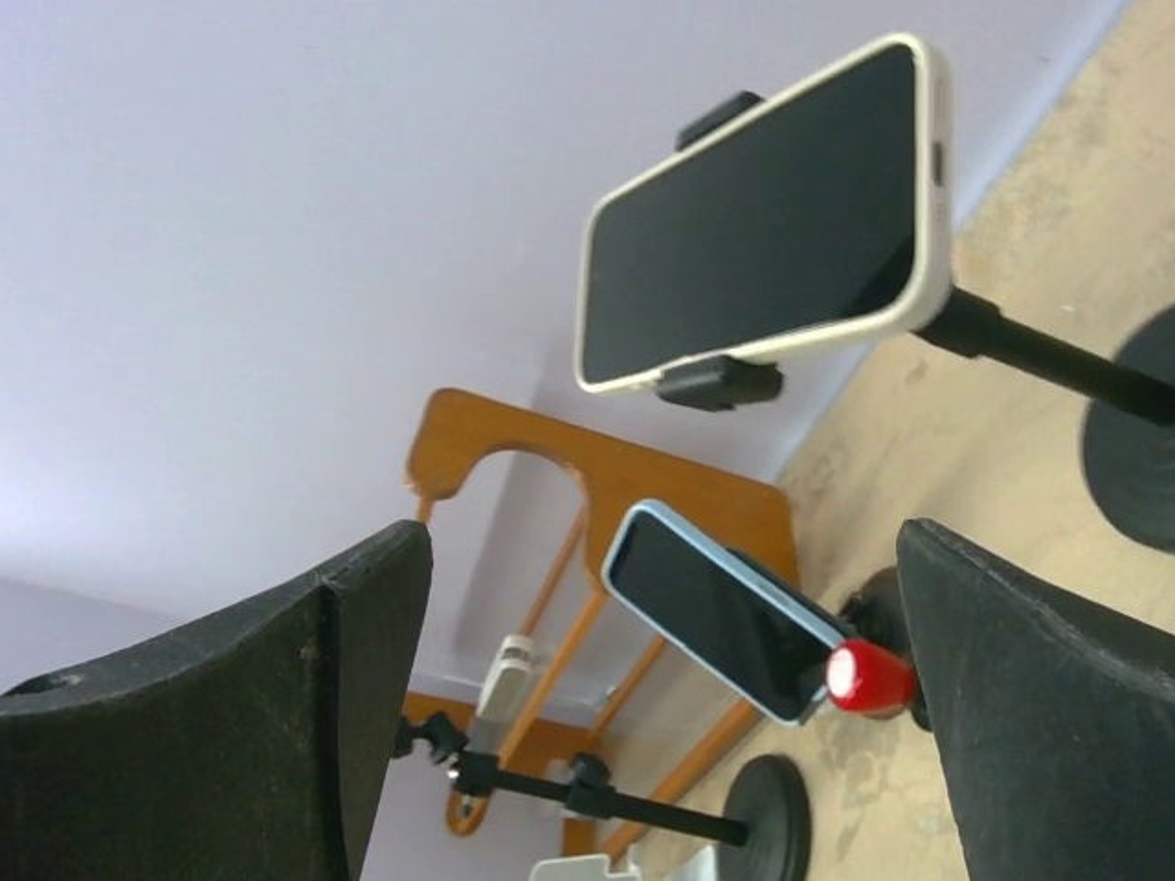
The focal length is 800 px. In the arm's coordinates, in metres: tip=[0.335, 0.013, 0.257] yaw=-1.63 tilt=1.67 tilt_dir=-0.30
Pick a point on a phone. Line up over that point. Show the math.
Phone: pixel (760, 221)
Where the gripper would land: right of the image
Gap right in the image ≈ 0.029 m, ignoring height (the point only appears left of the landing spot because of the viewpoint)
Gap up in the image ≈ 0.108 m
Image right, in the arm's axes = (cos(yaw), sin(yaw)) = (cos(-1.63), sin(-1.63)) = (-0.059, -0.998)
Image up, in the arm's axes = (-sin(yaw), cos(yaw)) = (0.998, -0.059)
Move = gap right × image right + gap up × image up = 0.029 × (-0.059, -0.998) + 0.108 × (0.998, -0.059) = (0.106, -0.035) m
Target = tip + move = (0.335, 0.013) + (0.106, -0.035) = (0.441, -0.022) m
Length of the move = √(0.106² + (-0.035)²) = 0.112 m
Already lined up (within 0.02 m)? 0.112 ≥ 0.02, so no
